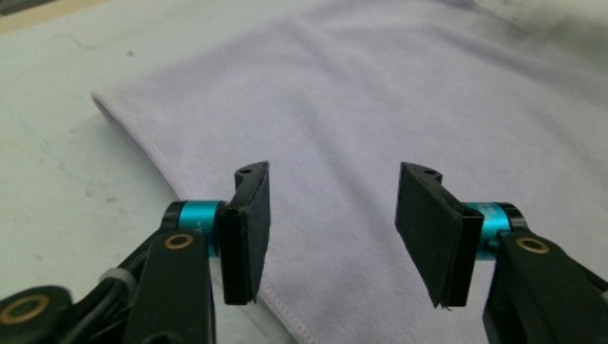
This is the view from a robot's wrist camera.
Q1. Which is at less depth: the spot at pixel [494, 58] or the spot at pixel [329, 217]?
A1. the spot at pixel [329, 217]

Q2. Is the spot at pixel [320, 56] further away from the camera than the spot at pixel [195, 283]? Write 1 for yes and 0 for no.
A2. 1

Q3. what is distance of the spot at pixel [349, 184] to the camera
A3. approx. 0.192 metres

